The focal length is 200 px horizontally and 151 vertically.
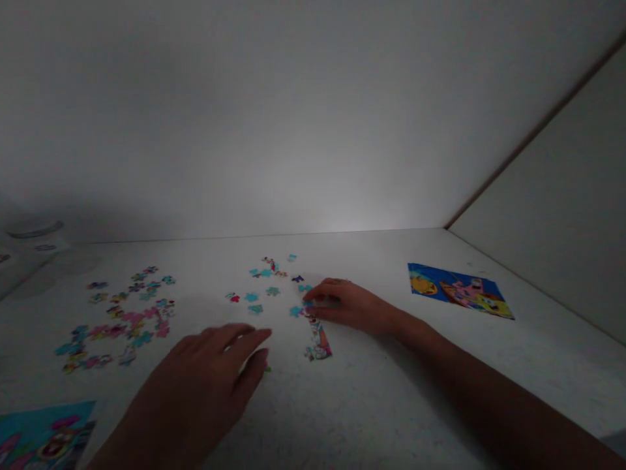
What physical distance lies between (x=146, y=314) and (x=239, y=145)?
0.412 metres

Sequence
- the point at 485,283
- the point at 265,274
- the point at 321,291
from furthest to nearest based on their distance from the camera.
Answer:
the point at 485,283 > the point at 265,274 > the point at 321,291

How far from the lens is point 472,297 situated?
0.394m

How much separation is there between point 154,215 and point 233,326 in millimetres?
336

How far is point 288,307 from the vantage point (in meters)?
0.319

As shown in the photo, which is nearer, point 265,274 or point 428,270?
point 265,274

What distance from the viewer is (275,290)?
345mm

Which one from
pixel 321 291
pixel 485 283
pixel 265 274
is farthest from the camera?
pixel 485 283

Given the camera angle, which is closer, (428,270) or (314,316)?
(314,316)

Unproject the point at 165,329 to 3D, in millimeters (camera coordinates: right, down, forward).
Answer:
(-205, 172, 264)

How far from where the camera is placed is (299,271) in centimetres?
39.2

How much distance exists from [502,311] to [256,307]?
1.345ft

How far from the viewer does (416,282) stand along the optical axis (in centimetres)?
40.8

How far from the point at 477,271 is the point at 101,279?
2.361 ft

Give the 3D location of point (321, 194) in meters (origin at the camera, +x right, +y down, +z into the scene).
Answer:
(0.016, -0.117, 0.443)

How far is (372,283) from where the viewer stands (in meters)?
0.389

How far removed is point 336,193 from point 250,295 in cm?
31.7

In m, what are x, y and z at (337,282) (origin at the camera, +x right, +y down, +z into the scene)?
(0.037, 0.099, 0.325)

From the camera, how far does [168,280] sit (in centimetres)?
33.2

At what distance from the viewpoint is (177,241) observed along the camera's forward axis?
0.397 m

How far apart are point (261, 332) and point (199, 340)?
0.063 metres

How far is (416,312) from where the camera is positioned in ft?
1.135
